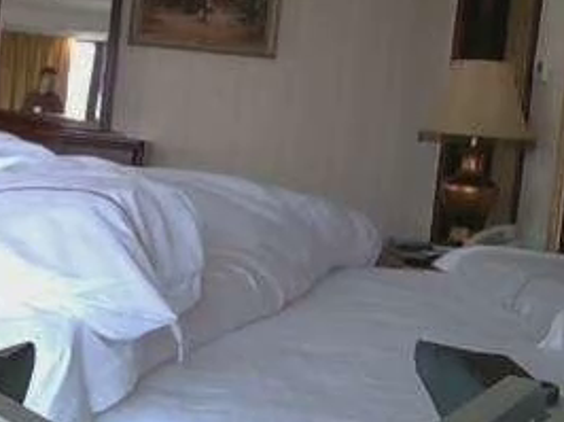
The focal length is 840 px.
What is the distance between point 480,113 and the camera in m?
3.135

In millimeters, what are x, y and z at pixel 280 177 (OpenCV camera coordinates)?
(-17, -183, 4456)

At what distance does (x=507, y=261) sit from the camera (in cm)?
231.0

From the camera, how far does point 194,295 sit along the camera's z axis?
1.183 meters

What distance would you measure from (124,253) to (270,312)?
707 mm

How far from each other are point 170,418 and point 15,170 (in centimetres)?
43.3

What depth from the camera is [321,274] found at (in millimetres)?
2077

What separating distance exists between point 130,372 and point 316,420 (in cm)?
24.3

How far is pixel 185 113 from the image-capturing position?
4398 millimetres

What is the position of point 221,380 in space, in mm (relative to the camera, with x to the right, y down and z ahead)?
(-87, 234, 1170)

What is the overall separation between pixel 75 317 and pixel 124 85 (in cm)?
357.2

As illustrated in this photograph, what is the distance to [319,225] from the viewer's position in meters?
1.998

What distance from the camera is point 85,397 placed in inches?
35.97

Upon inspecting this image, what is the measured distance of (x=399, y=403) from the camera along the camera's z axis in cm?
117.8

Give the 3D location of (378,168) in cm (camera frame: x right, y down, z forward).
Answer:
(49.6, -22.9, 451.0)

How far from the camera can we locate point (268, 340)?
1448mm

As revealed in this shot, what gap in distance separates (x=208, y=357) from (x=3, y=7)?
348.5cm
